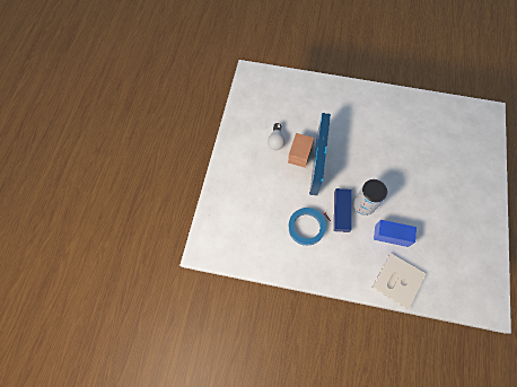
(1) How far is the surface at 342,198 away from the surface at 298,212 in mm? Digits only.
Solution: 134
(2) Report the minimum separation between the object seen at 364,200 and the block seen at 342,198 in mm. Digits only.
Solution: 11
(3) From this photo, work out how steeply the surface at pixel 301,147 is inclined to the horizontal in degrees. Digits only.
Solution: 0
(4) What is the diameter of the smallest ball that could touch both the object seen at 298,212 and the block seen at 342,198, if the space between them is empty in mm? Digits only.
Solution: 25
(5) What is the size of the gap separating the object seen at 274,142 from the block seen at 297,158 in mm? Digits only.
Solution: 25
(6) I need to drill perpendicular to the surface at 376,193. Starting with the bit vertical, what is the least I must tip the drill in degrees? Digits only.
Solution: 1
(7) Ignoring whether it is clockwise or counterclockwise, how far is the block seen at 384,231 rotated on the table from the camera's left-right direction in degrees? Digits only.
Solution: 13
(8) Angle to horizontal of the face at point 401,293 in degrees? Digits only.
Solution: 0
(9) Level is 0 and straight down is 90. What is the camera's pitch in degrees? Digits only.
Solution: 69
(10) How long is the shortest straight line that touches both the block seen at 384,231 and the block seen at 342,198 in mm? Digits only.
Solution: 69
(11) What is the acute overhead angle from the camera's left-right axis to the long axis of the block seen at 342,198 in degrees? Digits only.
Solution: 85
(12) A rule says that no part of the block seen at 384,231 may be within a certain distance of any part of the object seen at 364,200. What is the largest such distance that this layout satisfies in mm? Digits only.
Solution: 33
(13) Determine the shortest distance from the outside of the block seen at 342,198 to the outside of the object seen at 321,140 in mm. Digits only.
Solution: 48
